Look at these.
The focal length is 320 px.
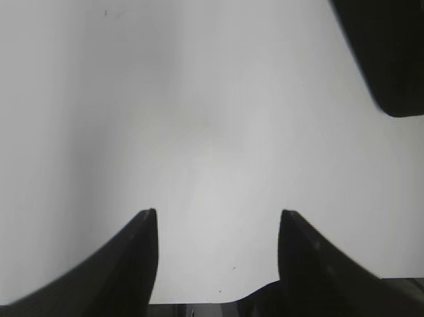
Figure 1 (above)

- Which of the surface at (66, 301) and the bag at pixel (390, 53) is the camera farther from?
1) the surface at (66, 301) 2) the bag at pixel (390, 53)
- 2) the bag at pixel (390, 53)
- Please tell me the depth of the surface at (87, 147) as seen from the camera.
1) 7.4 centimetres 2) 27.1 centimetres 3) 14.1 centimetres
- 2) 27.1 centimetres
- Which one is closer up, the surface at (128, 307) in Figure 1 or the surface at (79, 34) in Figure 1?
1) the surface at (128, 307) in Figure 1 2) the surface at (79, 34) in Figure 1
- 1) the surface at (128, 307) in Figure 1
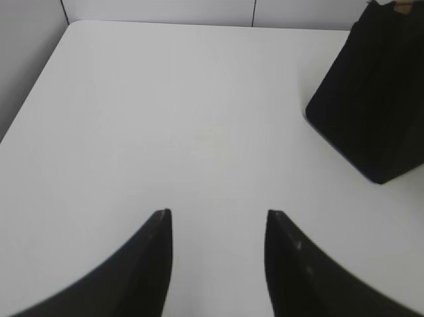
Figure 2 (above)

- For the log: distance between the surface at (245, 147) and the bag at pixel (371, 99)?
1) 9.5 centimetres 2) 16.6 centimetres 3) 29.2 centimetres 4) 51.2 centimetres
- 2) 16.6 centimetres
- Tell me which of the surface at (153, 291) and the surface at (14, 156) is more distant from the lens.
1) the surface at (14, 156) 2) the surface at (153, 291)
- 1) the surface at (14, 156)
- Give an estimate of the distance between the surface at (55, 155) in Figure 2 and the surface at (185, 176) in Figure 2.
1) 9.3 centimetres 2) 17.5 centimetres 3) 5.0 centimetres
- 2) 17.5 centimetres
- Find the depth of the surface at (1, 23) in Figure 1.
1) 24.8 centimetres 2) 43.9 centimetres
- 1) 24.8 centimetres
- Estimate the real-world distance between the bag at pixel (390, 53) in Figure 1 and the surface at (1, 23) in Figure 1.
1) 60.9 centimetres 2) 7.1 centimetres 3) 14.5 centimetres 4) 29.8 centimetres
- 4) 29.8 centimetres
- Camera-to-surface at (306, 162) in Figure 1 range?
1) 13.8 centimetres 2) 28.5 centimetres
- 2) 28.5 centimetres
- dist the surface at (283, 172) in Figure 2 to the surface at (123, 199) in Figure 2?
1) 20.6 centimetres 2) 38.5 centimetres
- 1) 20.6 centimetres
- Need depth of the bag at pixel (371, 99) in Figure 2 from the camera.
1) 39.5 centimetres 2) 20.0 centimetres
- 1) 39.5 centimetres
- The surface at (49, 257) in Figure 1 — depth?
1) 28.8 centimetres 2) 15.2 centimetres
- 1) 28.8 centimetres
